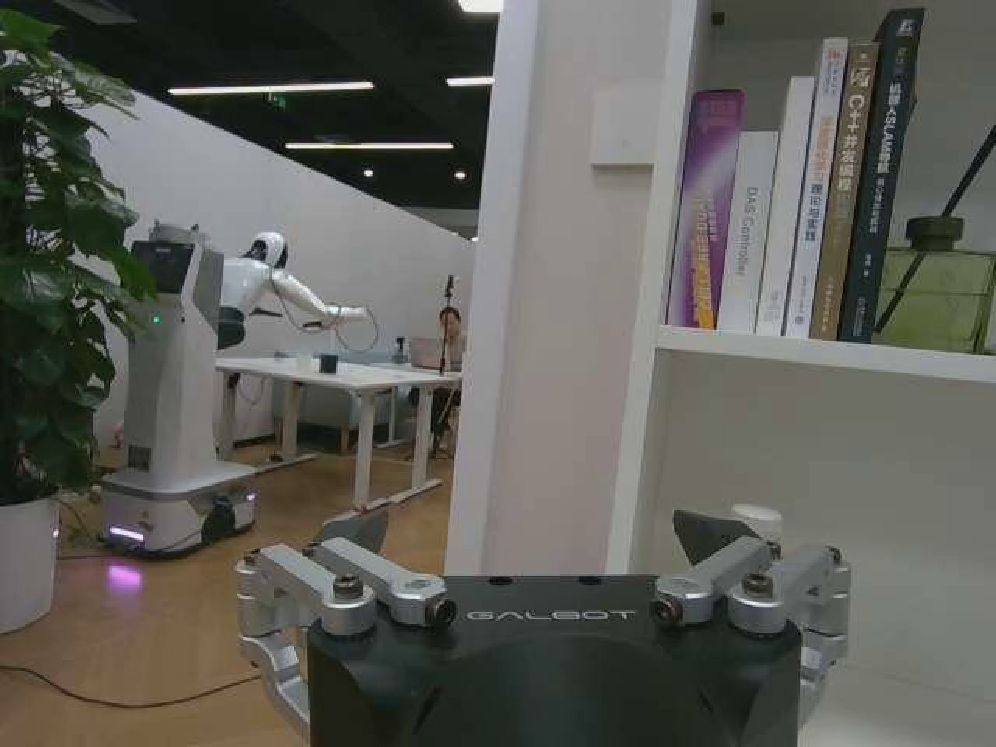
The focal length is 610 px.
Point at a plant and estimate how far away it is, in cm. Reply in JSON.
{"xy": [67, 218], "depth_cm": 168.0}
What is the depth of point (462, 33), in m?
5.886
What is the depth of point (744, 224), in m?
0.514
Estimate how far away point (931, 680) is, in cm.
64.3
